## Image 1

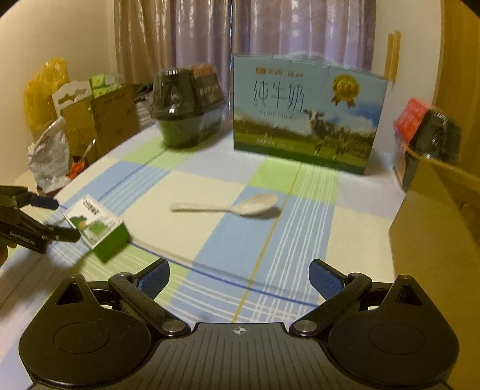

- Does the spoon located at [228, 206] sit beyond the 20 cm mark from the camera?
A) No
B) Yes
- B) Yes
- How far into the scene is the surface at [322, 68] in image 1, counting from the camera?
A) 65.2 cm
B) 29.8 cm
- B) 29.8 cm
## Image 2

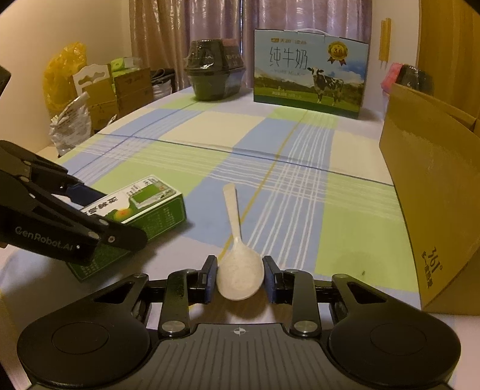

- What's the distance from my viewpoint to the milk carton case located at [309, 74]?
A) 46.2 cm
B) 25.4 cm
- A) 46.2 cm
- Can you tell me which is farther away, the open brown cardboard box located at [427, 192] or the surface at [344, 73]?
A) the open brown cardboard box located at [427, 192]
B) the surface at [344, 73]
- B) the surface at [344, 73]
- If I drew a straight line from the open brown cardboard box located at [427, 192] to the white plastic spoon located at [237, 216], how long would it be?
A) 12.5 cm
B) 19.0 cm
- B) 19.0 cm
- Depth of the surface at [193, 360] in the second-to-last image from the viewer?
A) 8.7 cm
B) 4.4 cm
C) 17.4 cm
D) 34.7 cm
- B) 4.4 cm
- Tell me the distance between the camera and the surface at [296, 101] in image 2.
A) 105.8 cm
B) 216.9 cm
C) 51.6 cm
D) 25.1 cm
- C) 51.6 cm
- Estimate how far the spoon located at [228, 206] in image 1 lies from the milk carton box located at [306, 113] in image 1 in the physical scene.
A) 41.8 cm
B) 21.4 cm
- B) 21.4 cm
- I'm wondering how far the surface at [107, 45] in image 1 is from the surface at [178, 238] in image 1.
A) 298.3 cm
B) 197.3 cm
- B) 197.3 cm
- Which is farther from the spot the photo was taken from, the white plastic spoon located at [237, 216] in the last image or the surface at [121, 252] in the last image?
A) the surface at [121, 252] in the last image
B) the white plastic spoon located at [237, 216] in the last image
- B) the white plastic spoon located at [237, 216] in the last image
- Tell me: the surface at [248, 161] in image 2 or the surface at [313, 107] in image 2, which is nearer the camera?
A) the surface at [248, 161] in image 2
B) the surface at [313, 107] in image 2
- A) the surface at [248, 161] in image 2
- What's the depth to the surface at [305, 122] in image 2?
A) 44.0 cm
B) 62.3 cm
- A) 44.0 cm
